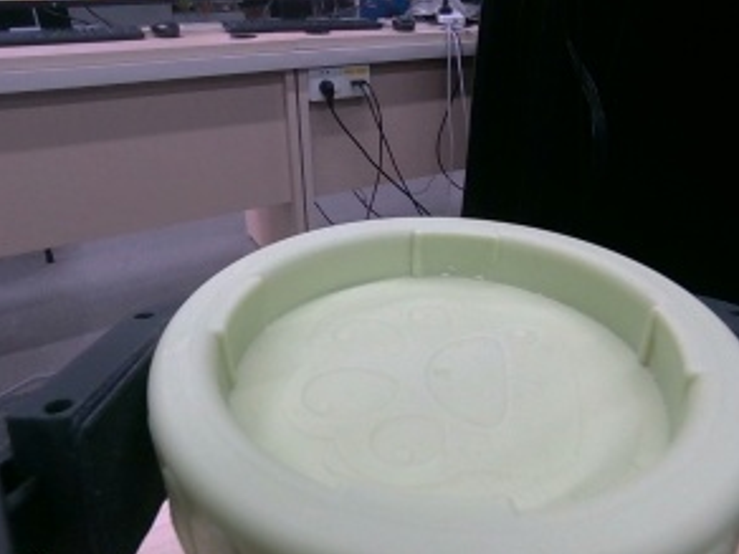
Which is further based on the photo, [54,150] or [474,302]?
[54,150]

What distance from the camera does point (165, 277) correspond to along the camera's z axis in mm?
1879

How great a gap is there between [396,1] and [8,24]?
3.533 feet

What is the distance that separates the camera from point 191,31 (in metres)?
1.46

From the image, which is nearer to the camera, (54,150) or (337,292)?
(337,292)

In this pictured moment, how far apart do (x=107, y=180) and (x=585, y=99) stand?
1125mm

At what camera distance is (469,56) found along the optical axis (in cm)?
155.5

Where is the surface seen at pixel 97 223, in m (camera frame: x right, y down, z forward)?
(-0.667, -0.130, 1.370)

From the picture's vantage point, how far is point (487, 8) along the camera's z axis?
1.18 metres

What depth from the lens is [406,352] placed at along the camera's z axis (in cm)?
9.3

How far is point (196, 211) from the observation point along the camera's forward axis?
1.47 meters

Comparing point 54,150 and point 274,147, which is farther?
point 274,147

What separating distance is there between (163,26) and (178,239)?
2.967ft

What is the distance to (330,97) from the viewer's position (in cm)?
145.1

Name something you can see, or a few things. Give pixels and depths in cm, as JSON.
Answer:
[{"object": "lid", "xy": [449, 395], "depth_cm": 8.3}]

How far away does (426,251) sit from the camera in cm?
12.2

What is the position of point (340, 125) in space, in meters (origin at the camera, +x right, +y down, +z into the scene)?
(-0.078, -0.413, 1.503)

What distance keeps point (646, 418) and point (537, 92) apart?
127.4cm
